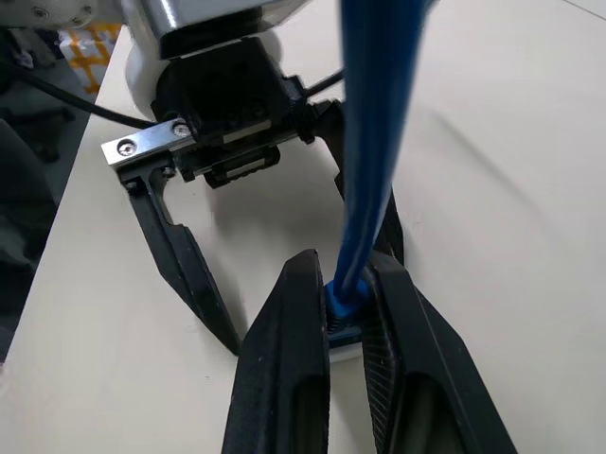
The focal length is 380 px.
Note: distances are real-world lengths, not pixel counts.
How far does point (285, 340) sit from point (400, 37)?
0.048 metres

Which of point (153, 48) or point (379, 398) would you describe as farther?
point (153, 48)

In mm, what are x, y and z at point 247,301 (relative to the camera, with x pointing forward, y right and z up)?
(163, -22, -32)

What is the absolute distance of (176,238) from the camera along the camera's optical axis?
131 millimetres

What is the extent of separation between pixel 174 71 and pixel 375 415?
12.2 cm

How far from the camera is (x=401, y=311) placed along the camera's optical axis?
0.222ft

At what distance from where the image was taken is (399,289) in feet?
0.238

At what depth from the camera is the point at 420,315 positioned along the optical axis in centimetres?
6.8

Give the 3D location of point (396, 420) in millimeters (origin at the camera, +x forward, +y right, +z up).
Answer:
(64, 17, -34)

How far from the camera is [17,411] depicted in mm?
144

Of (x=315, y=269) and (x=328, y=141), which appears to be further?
(x=328, y=141)

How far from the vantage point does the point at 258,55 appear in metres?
0.137

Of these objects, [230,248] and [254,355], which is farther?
[230,248]

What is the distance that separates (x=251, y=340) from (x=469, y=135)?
7.92 inches

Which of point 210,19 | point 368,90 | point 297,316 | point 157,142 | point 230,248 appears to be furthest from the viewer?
point 230,248

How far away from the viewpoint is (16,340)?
166mm

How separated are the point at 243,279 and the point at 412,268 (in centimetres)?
7.6

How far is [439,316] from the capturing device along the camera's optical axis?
6.9 cm

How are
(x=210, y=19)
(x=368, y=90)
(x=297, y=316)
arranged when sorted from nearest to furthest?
(x=368, y=90) → (x=297, y=316) → (x=210, y=19)

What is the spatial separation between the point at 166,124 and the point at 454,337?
117 mm

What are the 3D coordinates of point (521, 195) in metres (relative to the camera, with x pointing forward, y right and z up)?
(0.186, 0.112, 0.016)

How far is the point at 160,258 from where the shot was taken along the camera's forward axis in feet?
0.424
